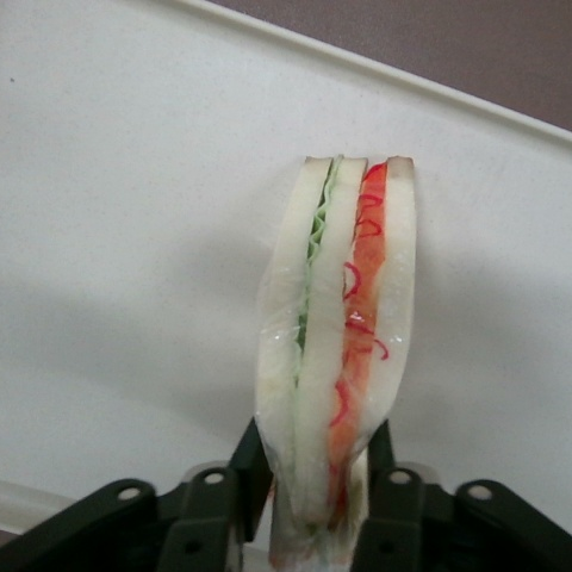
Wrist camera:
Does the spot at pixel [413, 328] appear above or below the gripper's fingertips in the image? Above
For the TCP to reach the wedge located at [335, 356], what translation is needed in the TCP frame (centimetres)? Right: 0.6 centimeters; up: 3.6 centimeters; back: 1.8 centimeters
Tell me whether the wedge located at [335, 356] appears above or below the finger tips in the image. Above
